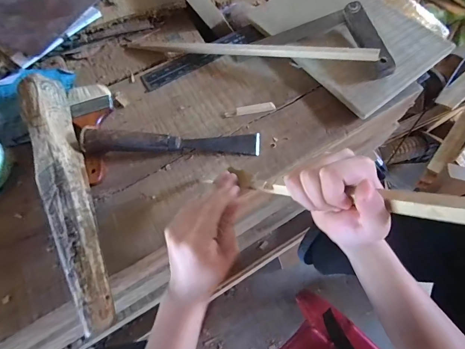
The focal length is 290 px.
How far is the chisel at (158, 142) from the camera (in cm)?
43.1
